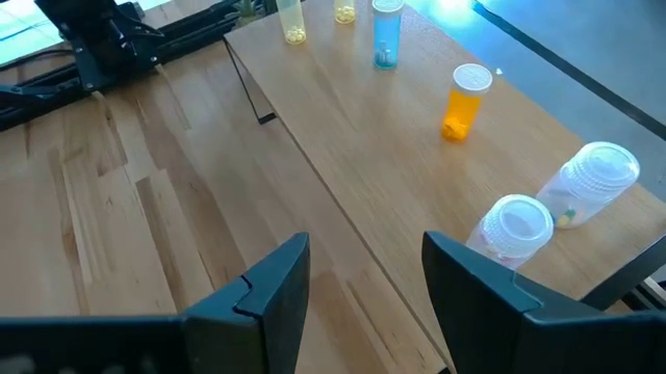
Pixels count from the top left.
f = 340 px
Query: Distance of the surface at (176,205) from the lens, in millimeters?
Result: 440 mm from the camera.
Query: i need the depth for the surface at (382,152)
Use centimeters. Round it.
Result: I'd say 28 cm.
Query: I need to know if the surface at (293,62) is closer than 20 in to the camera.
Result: yes
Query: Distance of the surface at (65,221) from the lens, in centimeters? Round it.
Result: Close to 44 cm.
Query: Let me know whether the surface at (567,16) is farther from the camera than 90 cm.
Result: yes
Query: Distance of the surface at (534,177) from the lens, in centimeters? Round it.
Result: The camera is 26 cm from the surface at (534,177).
